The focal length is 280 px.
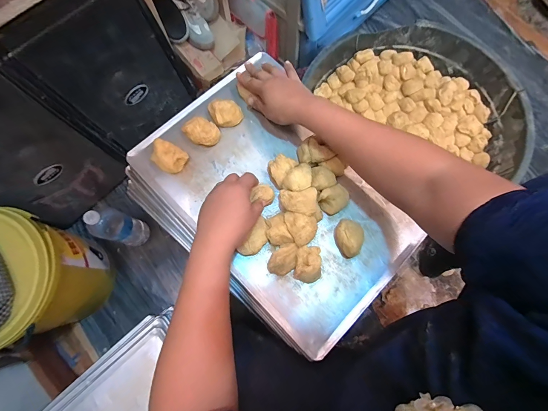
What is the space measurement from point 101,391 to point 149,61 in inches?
28.39

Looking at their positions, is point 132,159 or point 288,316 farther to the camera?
point 132,159

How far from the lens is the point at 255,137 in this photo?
1.650ft

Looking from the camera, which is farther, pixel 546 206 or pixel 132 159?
pixel 132 159

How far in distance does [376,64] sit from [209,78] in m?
0.507

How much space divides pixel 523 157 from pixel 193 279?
851mm

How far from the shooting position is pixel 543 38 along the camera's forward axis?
1017mm

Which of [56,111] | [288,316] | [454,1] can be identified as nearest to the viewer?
[288,316]

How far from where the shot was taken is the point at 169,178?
0.479m

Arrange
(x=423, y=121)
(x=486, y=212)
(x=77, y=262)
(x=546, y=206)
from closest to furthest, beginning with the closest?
(x=546, y=206)
(x=486, y=212)
(x=77, y=262)
(x=423, y=121)

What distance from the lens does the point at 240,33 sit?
2.942 feet

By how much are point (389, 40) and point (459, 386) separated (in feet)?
3.131

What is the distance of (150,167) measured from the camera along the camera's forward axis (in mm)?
480

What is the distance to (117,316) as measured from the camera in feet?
2.751

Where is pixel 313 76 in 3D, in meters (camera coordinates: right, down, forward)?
(0.115, -0.374, 0.812)

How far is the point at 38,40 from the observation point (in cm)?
52.0

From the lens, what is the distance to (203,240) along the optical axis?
0.347 m

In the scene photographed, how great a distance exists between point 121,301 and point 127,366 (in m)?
0.305

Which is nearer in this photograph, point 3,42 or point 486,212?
point 486,212

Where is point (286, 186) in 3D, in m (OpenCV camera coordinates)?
(0.020, -0.031, 0.457)

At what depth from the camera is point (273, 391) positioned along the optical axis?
1.241ft

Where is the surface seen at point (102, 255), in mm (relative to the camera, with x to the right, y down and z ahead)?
(-485, 141, 813)

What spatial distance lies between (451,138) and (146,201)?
2.819 feet
